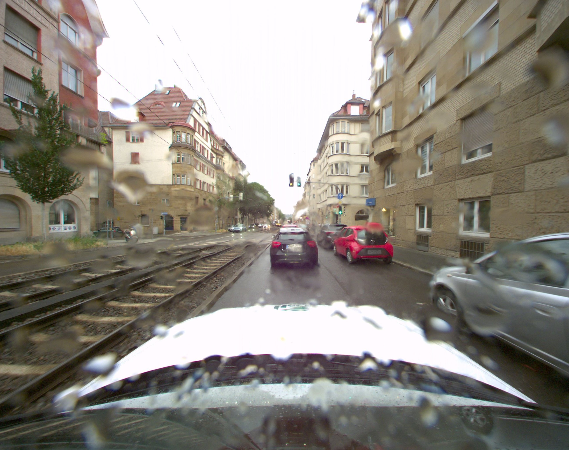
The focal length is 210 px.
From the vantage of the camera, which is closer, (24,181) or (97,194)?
(24,181)

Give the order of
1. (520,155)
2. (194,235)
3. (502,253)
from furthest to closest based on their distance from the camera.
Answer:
(194,235) → (520,155) → (502,253)

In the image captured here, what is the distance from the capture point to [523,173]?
617cm

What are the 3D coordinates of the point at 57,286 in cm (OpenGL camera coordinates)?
(-615, -165, -567)

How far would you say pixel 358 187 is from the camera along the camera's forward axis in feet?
109

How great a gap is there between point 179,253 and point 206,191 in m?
32.2

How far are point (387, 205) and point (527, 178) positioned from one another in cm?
873

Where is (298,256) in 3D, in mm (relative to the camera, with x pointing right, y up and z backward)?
(326, -1124, -7369)

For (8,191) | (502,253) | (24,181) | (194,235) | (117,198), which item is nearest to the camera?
(502,253)

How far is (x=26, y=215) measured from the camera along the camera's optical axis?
527 inches

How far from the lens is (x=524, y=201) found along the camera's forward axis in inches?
241

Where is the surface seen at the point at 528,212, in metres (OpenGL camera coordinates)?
(6.80, 0.31, -6.02)

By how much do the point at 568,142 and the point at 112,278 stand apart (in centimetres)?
1252

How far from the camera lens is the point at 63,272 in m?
6.40

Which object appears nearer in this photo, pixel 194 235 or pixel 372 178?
pixel 372 178

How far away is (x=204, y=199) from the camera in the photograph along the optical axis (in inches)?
1612

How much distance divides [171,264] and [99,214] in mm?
37187

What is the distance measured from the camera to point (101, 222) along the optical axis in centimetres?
3481

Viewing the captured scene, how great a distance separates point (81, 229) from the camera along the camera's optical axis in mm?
16626

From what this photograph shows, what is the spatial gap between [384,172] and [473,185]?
7948 mm

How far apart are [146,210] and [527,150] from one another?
39.8 m

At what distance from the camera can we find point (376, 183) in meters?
16.8

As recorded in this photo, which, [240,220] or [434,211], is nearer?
[434,211]
